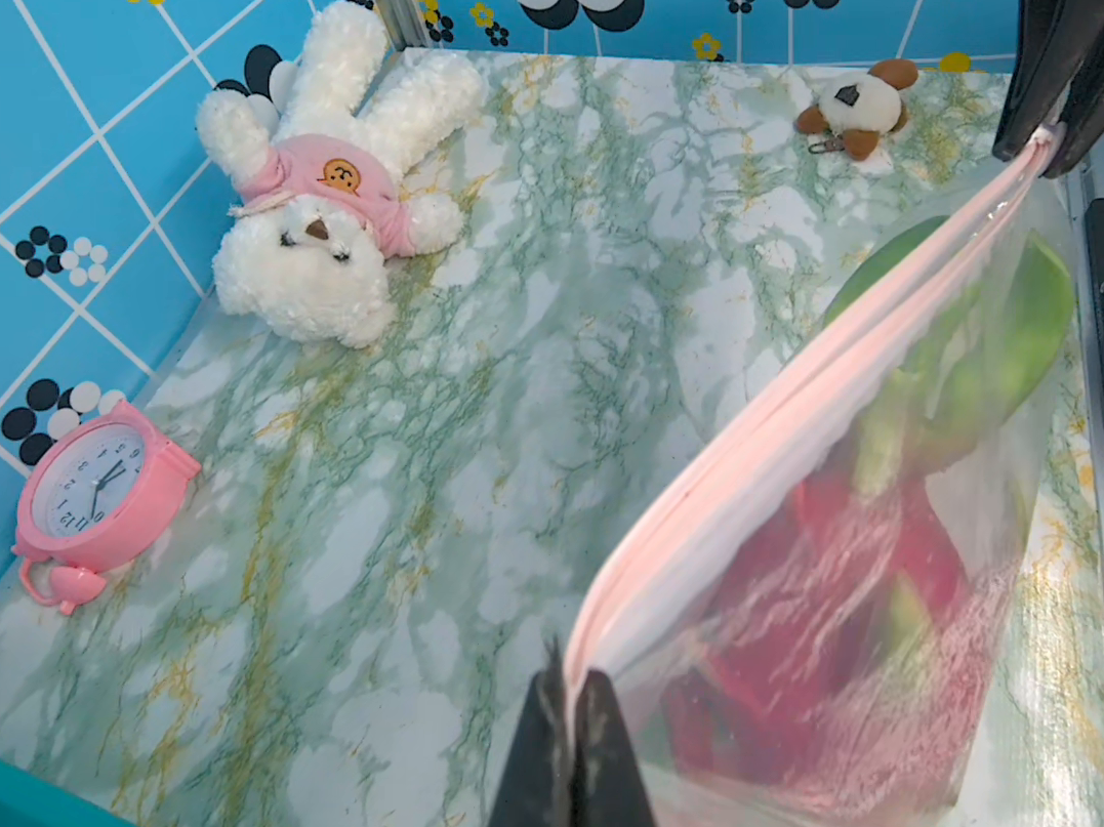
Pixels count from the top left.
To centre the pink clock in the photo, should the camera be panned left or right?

left

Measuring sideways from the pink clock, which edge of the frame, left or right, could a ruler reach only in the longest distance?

right

